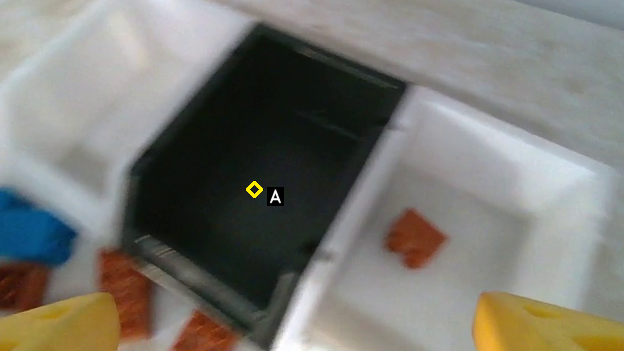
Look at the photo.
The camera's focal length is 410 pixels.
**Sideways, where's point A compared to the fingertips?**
Left by 30 mm.

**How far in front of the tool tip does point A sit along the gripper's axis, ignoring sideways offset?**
201 mm.

